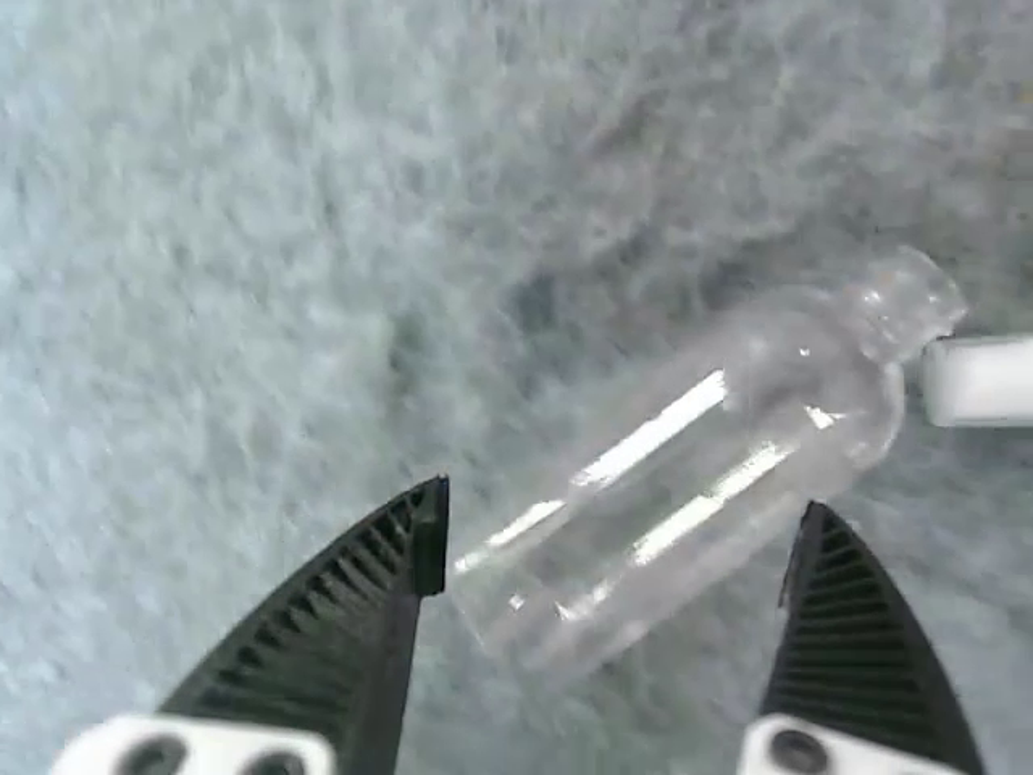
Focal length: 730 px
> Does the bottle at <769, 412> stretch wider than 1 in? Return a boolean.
true
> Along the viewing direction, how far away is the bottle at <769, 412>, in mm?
168
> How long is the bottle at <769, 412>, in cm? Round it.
14
